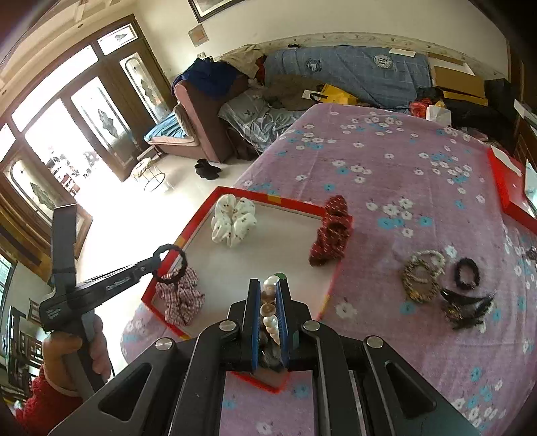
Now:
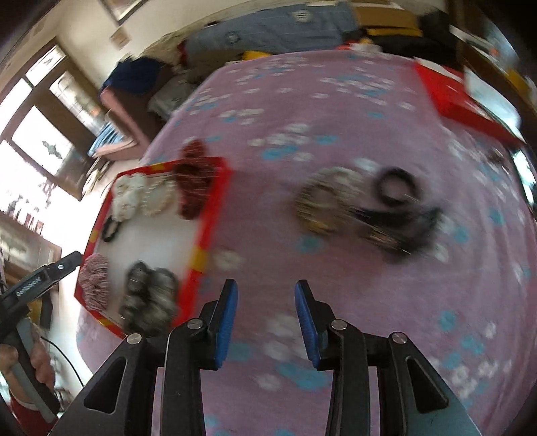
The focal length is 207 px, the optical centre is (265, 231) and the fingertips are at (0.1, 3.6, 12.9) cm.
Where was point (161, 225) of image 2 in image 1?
[276, 261]
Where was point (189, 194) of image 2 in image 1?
[331, 249]
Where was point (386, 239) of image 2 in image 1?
[456, 313]
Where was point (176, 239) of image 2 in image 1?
[294, 280]
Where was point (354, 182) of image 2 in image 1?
[441, 264]
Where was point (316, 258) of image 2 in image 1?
[411, 319]
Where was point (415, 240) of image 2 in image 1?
[472, 317]
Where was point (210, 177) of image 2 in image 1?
[346, 236]
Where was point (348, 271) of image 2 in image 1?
[428, 332]
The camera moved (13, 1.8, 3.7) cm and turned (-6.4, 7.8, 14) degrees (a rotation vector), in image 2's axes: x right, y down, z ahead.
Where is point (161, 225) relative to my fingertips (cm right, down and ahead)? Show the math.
Match in image 1: (276, 261)
Lens distortion: too large to triangulate
Depth ≈ 27.0 cm
Right of the camera ≈ -14.8 cm
Down from the camera ≈ -0.9 cm
Offset = (right, down, depth) - fingertips = (-14.8, -0.9, 27.0) - (0.1, 3.6, 12.9) = (-14.9, -4.5, 14.1) cm
Between the fingers? no
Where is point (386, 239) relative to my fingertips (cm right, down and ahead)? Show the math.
Match in image 1: (456, 313)
Lens distortion: too large to triangulate
Depth ≈ 16.4 cm
Right of the camera ≈ 11.0 cm
Down from the camera ≈ 0.7 cm
Offset = (right, down, depth) - fingertips = (11.0, 0.7, 16.4) - (0.1, 3.6, 12.9) = (10.9, -2.9, 3.5) cm
Between the fingers? no
